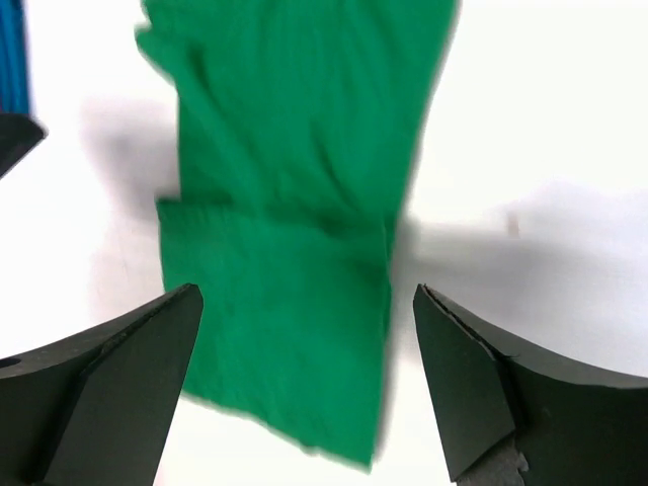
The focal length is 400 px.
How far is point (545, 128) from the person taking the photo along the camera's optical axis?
19.6 centimetres

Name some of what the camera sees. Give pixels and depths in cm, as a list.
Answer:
- folded green cloth (294, 253): 27.8 cm

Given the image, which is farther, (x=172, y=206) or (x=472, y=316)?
(x=172, y=206)

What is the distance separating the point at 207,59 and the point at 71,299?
34.3 centimetres

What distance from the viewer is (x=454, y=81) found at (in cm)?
21.1

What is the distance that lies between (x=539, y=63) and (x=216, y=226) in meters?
0.23

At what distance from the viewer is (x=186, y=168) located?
0.31m

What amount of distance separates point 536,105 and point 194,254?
260 millimetres

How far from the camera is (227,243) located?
30.6 centimetres

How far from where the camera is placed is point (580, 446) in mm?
58

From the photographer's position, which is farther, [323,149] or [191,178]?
[191,178]

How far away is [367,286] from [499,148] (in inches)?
4.40

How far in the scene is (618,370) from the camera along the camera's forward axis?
0.21m

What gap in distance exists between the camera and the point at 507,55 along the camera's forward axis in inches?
7.72

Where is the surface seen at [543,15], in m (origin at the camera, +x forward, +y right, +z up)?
(0.186, 0.104, 0.111)

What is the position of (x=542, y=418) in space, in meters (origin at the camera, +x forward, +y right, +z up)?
(0.064, 0.035, -0.028)

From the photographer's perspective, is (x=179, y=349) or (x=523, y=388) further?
(x=179, y=349)

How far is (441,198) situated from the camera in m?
0.23
